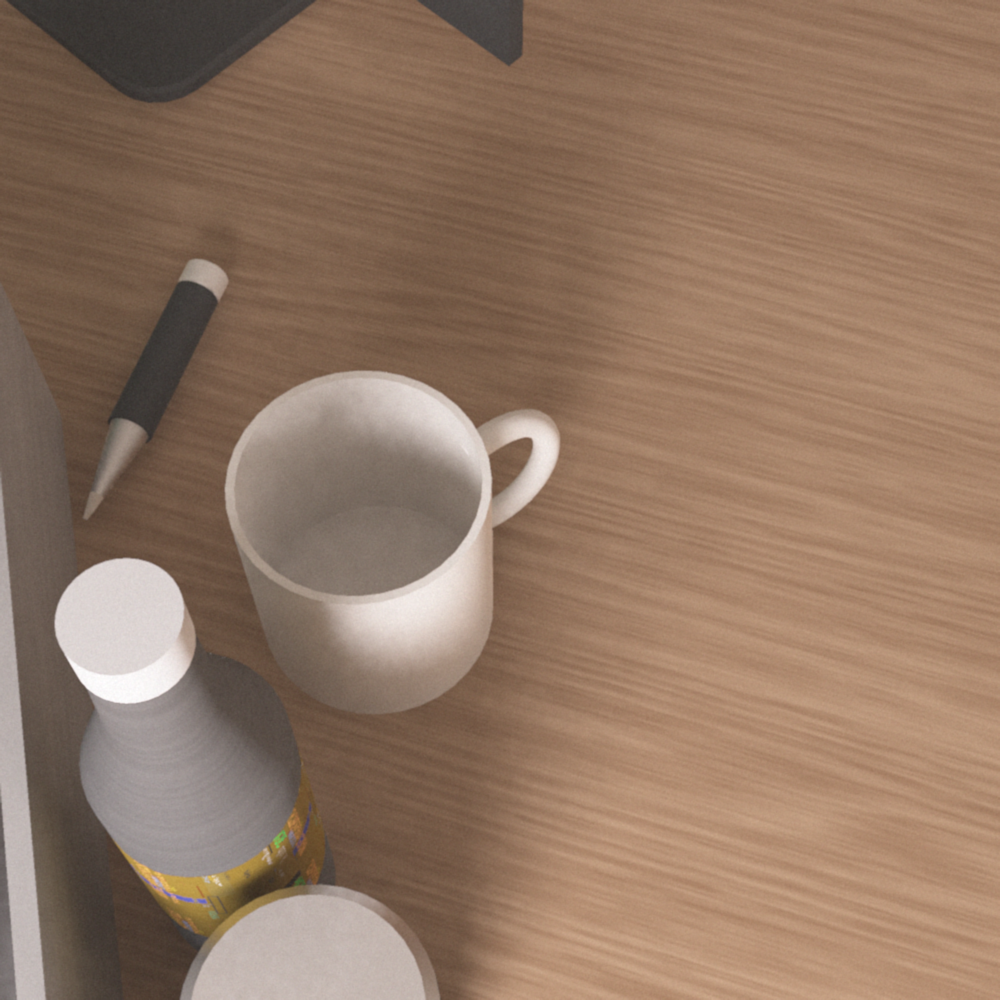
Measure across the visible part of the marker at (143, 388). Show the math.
Actual span ≈ 1.8 cm
Endpoints: (128, 381), (169, 401)
Span in the image = √((169 - 128)² + (401 - 381)²) = 46 px
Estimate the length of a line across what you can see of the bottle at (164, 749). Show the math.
Actual span ≈ 5.8 cm
Endpoints: (84, 788), (277, 695)
Span in the image = √((277 - 84)² + (788 - 695)²) = 214 px
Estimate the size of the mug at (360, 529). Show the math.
Actual span ≈ 10.1 cm
Endpoints: (227, 477), (492, 581)
Span in the image = √((492 - 227)² + (581 - 477)²) = 285 px
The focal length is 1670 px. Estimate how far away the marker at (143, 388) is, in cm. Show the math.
Depth = focal length · actual span / span in the image = 1670 · 1.8 / 46 = 65.3 cm
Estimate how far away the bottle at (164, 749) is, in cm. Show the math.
Depth = focal length · actual span / span in the image = 1670 · 5.8 / 214 = 45.3 cm
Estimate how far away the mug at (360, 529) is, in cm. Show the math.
Depth = focal length · actual span / span in the image = 1670 · 10.1 / 285 = 59.2 cm
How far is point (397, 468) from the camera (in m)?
0.632
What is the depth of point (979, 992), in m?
0.576
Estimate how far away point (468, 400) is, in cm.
68.9
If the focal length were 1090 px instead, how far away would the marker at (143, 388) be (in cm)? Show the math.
Depth = focal length · actual span / span in the image = 1090 · 1.8 / 46 = 42.7 cm
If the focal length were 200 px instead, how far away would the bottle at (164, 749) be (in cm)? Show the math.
Depth = focal length · actual span / span in the image = 200 · 5.8 / 214 = 5.4 cm
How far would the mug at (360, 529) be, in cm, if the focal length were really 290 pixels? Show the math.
Depth = focal length · actual span / span in the image = 290 · 10.1 / 285 = 10.3 cm
